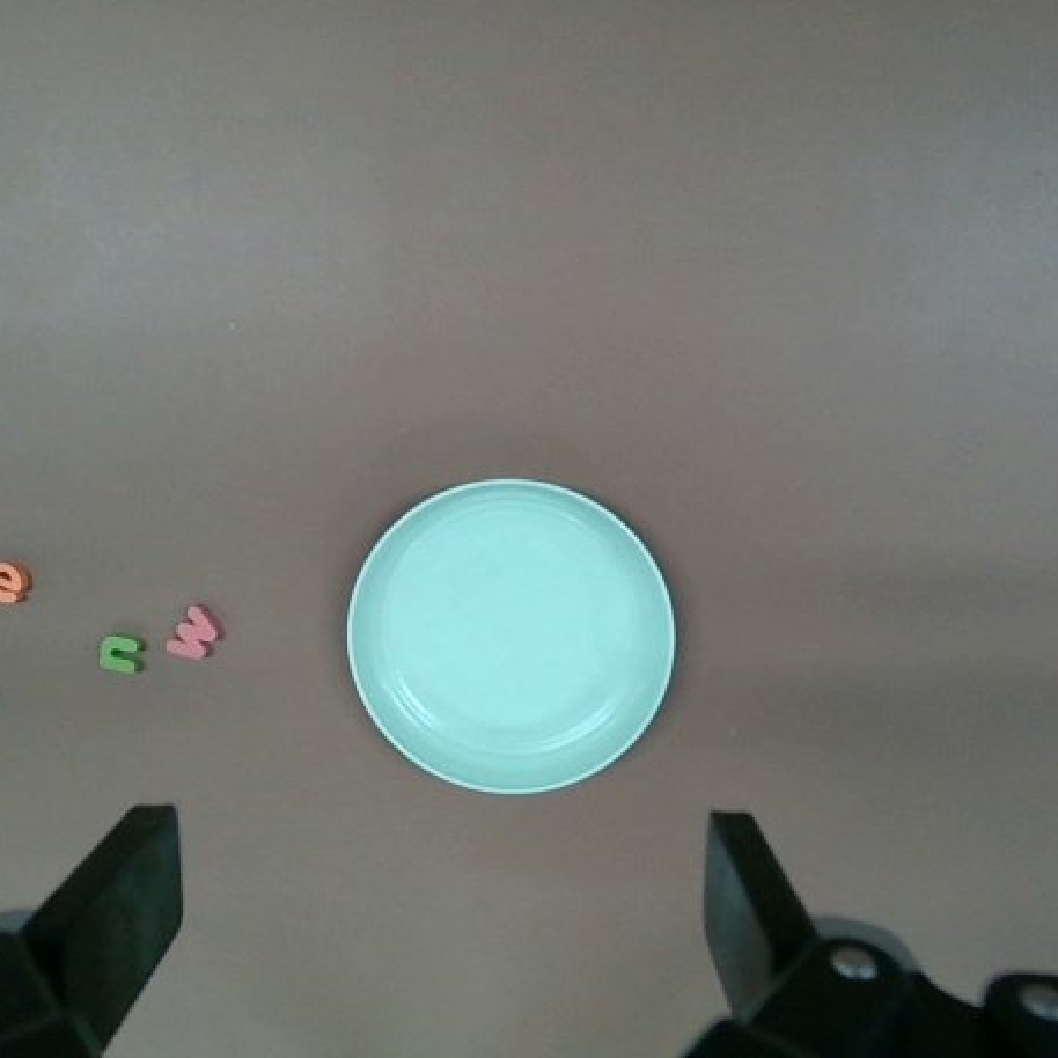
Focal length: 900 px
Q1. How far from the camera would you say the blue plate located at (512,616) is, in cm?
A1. The distance between the lens and the blue plate located at (512,616) is 56.2 cm.

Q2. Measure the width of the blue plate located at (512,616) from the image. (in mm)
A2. For the blue plate located at (512,616), the width is 197 mm.

